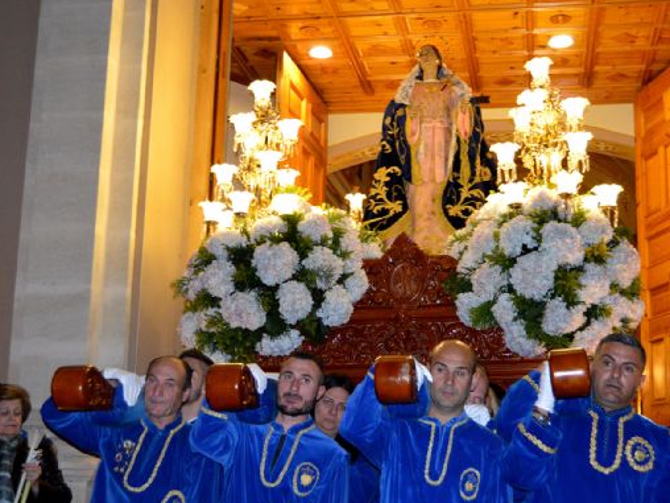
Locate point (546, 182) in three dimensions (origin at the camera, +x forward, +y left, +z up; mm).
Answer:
(6599, -1410, 457)

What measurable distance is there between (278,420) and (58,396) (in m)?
0.88

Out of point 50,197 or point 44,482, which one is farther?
point 50,197

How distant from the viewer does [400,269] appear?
5.46 metres

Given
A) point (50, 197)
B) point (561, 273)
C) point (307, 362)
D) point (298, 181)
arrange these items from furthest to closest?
point (298, 181), point (50, 197), point (561, 273), point (307, 362)

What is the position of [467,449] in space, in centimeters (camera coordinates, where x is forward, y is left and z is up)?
(357, -48, -71)

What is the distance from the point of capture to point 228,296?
523cm

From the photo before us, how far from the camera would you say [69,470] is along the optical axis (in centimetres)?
530

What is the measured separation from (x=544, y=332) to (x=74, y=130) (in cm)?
297

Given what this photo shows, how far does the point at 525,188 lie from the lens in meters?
5.86

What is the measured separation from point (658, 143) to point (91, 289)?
7.08 metres

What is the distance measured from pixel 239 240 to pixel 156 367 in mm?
1534

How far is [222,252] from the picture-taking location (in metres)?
5.32

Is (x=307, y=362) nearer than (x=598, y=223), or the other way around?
(x=307, y=362)

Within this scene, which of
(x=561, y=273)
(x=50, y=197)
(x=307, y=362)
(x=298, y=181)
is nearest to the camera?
(x=307, y=362)

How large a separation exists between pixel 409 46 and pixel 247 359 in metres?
6.76

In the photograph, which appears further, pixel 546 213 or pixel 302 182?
pixel 302 182

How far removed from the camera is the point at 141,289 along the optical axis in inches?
236

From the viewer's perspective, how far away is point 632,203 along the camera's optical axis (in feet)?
55.3

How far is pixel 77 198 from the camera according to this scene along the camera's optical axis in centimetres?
574

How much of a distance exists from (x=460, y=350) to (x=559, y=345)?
1.45 metres

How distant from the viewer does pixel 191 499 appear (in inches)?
156

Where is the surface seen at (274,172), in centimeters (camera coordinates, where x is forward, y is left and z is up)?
(647, 39, 52)
